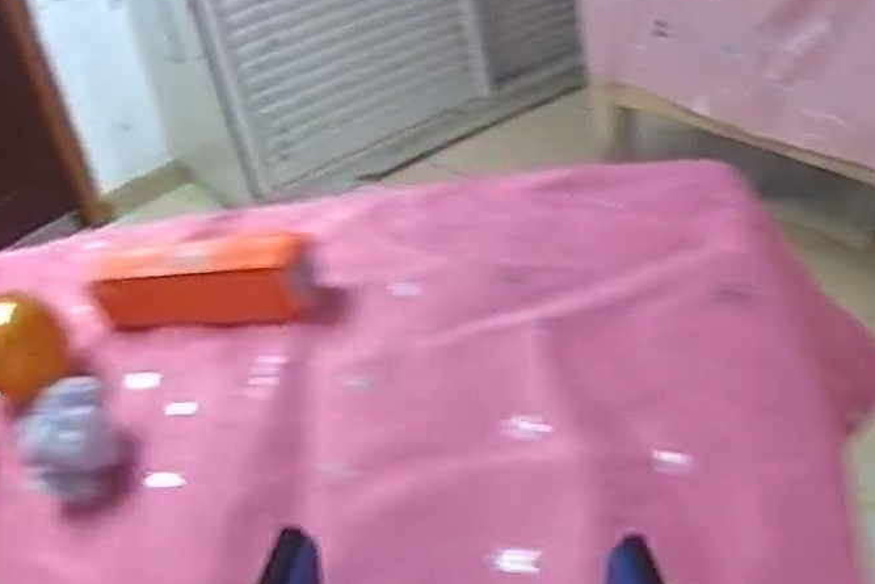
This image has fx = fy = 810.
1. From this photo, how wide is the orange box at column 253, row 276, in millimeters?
Approximately 32 mm.
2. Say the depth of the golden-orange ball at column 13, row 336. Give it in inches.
About 10.0 in.
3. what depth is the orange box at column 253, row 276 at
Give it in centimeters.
That's 27.5 cm.
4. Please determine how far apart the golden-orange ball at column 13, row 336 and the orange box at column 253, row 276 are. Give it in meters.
Roughly 0.090 m.
